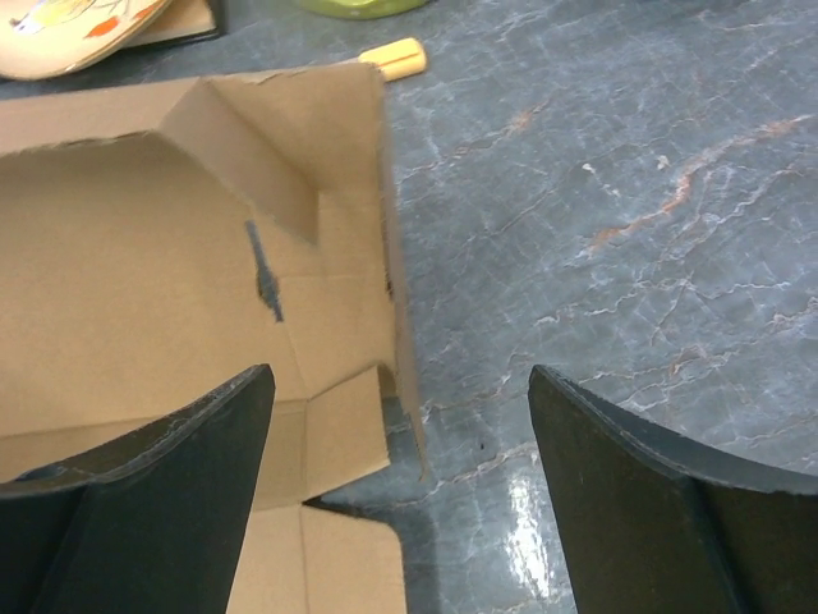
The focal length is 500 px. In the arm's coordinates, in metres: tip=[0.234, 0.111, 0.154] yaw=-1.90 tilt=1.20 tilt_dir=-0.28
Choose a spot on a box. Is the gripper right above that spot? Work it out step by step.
Box: pixel (134, 186)
Where the gripper would land: (430, 425)
Gap right in the image ≈ -0.110 m
Gap up in the image ≈ 0.083 m
Image right, in the arm's axes = (cos(yaw), sin(yaw)) = (cos(-1.90), sin(-1.90)) = (-0.323, -0.946)
Image up, in the arm's axes = (-sin(yaw), cos(yaw)) = (0.946, -0.323)
Move = gap right · image right + gap up · image up = -0.110 · (-0.323, -0.946) + 0.083 · (0.946, -0.323) = (0.114, 0.077) m
Goal = tip + move = (0.234, 0.111) + (0.114, 0.077) = (0.348, 0.188) m
Distance to move = √(0.114² + 0.077²) = 0.138 m
Lined up (within 0.02 m)? 0.138 ≥ 0.02, so no
